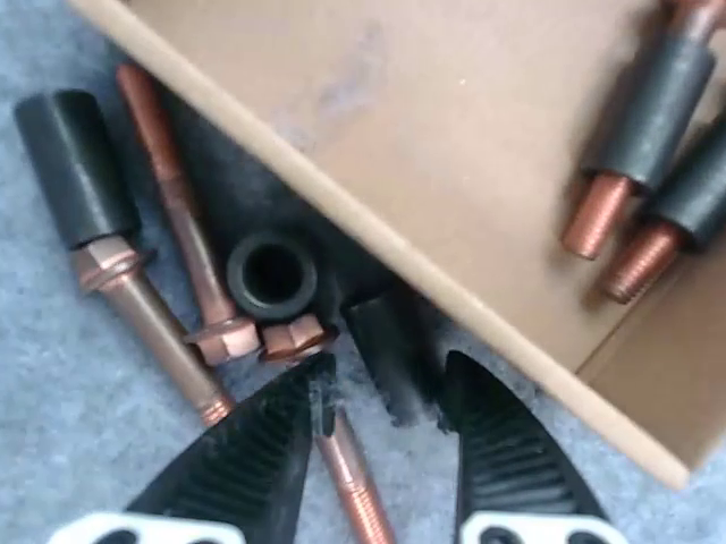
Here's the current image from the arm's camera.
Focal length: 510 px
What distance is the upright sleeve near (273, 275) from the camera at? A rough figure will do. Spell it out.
one hundred ten millimetres
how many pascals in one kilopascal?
There are 1000 pascals in one kilopascal.
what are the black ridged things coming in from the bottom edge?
The gripper's fingers
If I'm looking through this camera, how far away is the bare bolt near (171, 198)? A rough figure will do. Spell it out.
one hundred twenty millimetres
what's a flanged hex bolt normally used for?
It's used to clamp parts together, with the flange spreading the load.
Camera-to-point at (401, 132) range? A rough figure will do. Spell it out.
one hundred twenty-seven millimetres
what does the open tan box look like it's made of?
Cardboard
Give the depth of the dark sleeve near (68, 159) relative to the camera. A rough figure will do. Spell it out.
one hundred thirteen millimetres
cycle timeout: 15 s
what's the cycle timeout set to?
15 s
